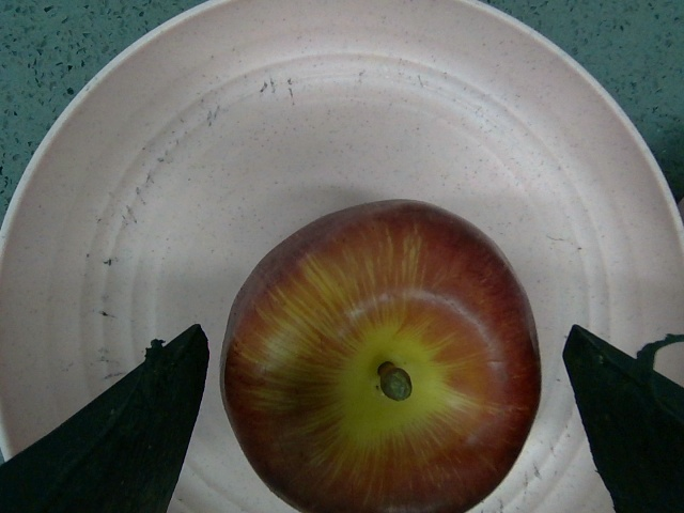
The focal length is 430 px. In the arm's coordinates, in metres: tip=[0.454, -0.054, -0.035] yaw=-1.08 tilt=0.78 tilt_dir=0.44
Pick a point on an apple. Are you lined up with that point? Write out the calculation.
Apple: pixel (381, 363)
Spot straight below the gripper: (384, 340)
Error right in the picture: about -0.004 m
Error up in the picture: about -0.006 m
Picture right, in the arm's axes = (cos(yaw), sin(yaw)) = (cos(-1.08), sin(-1.08)) = (0.471, -0.882)
Picture up, in the arm's axes = (-sin(yaw), cos(yaw)) = (0.882, 0.471)
Move = error right * picture right + error up * picture up = -0.004 * (0.471, -0.882) + (-0.006) * (0.882, 0.471) = (-0.007, 0.001) m
Target = tip + move = (0.454, -0.054) + (-0.007, 0.001) = (0.447, -0.053) m
Length of the move = sqrt((-0.007)^2 + 0.001^2) = 0.007 m
Lined up (within 0.02 m)? 0.007 < 0.02, so yes
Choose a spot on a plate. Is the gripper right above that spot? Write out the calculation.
Plate: pixel (321, 118)
Spot straight below the gripper: (384, 340)
Error right in the picture: about -0.017 m
Error up in the picture: about 0.084 m
Picture right, in the arm's axes = (cos(yaw), sin(yaw)) = (cos(-1.08), sin(-1.08)) = (0.471, -0.882)
Picture up, in the arm's axes = (-sin(yaw), cos(yaw)) = (0.882, 0.471)
Move = error right * picture right + error up * picture up = -0.017 * (0.471, -0.882) + 0.084 * (0.882, 0.471) = (0.066, 0.055) m
Target = tip + move = (0.454, -0.054) + (0.066, 0.055) = (0.520, 0.001) m
Length of the move = sqrt(0.066^2 + 0.055^2) = 0.086 m
Lined up (within 0.02 m)? 0.086 >= 0.02, so no
